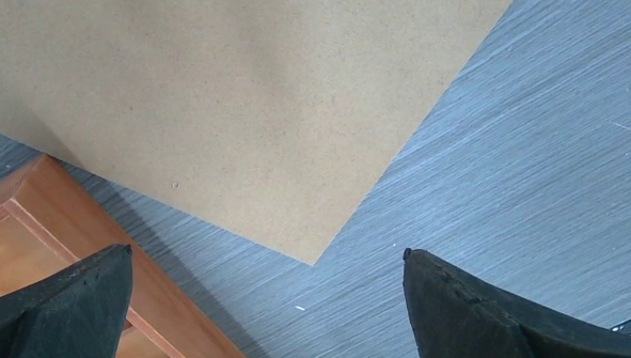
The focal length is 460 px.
Compute the depth of the point at [488, 100] in camera coordinates. Roughly is fine.
26 centimeters
what depth is the point at [27, 106] at
Roughly is fine.
21 centimeters
What's the range from the camera to the point at [27, 322]? Roughly is fine.
8 centimeters
Camera distance of the point at [156, 251]? Roughly is fine.
26 centimeters
Looking at this photo, what's the depth of the point at [585, 326]? Roughly is fine.
9 centimeters
